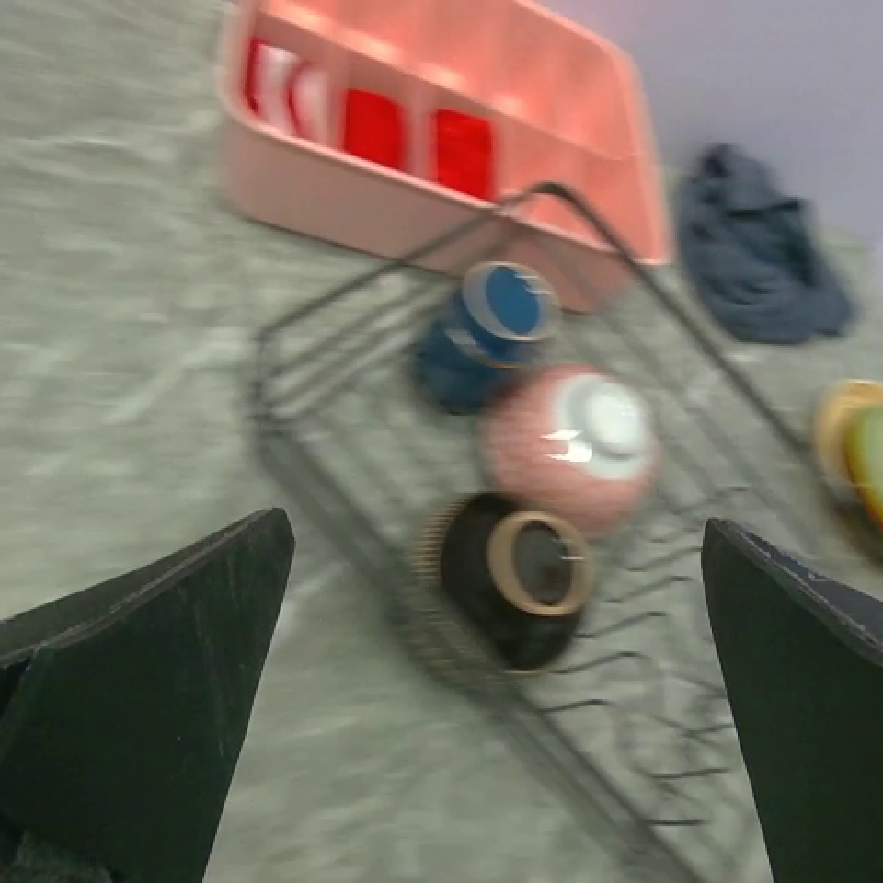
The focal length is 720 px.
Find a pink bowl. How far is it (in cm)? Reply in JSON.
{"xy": [569, 442], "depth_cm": 41.8}
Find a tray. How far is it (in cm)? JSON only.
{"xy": [499, 63], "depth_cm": 58.9}
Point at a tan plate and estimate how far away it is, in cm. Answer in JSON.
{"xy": [850, 396], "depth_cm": 69.1}
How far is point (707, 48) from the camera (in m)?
0.63
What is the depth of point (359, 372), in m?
0.45
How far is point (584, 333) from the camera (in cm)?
56.9
